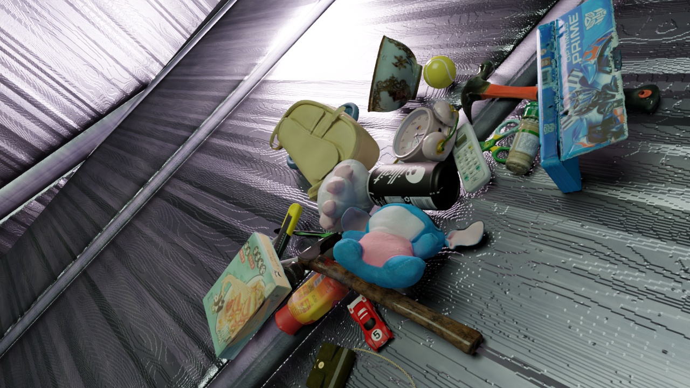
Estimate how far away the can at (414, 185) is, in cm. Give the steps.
Edge pixels: (368, 185), (460, 185)
Actual span across the line of sight ≈ 15.5 cm
Span in pixels = 460 − 368 = 92 px
Focal length ≈ 490 px
Depth = focal length × actual span / span in pixels = 490 × 15.5 / 92 = 82.6 cm
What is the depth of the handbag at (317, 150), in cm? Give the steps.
Edge pixels: (275, 125), (317, 199)
Actual span across the line of sight ≈ 17.5 cm
Span in pixels = √((317 − 275)² + (199 − 125)²) = 85 px
Depth = focal length × actual span / span in pixels = 490 × 17.5 / 85 = 100.9 cm
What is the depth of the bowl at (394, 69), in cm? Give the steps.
Edge pixels: (401, 42), (385, 112)
Actual span across the line of sight ≈ 14.9 cm
Span in pixels = √((401 − 385)² + (112 − 42)²) = 72 px
Depth = focal length × actual span / span in pixels = 490 × 14.9 / 72 = 101.4 cm
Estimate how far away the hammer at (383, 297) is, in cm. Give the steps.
Edge pixels: (300, 252), (483, 337)
Actual span across the line of sight ≈ 30.2 cm
Span in pixels = √((483 − 300)² + (337 − 252)²) = 202 px
Depth = focal length × actual span / span in pixels = 490 × 30.2 / 202 = 73.3 cm
